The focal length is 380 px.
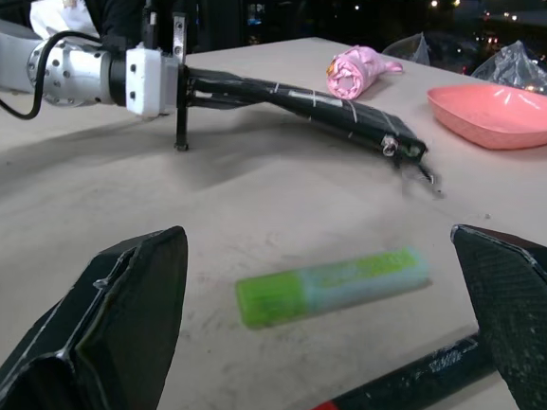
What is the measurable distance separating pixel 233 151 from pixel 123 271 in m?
0.304

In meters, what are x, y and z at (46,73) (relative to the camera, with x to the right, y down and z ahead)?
(-0.193, -0.112, 0.314)

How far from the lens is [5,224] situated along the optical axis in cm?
27.3

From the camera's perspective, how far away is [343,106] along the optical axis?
339 mm

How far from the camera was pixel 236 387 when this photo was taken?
0.172 m

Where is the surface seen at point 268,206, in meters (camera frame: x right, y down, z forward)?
(-0.004, 0.001, 0.291)

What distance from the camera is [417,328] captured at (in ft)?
0.650

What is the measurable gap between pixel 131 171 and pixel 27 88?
0.374ft

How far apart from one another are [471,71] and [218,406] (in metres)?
0.984

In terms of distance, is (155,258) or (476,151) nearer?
(155,258)

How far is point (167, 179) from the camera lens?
325 millimetres

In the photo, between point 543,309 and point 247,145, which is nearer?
point 543,309

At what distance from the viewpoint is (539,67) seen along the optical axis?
0.786 m

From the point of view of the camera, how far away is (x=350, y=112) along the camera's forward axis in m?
0.336

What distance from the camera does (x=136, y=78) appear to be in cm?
29.2

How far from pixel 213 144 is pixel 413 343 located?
264mm

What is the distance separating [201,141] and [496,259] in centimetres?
33.5

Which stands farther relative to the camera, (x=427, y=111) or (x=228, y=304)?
(x=427, y=111)

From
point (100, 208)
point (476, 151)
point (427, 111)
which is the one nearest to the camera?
point (100, 208)

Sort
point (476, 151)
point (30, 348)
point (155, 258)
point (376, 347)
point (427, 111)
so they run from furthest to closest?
point (427, 111) > point (476, 151) > point (376, 347) > point (155, 258) > point (30, 348)

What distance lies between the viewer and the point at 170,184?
31.9cm

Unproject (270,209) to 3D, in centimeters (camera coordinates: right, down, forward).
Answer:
(-0.2, 0.4, 28.9)
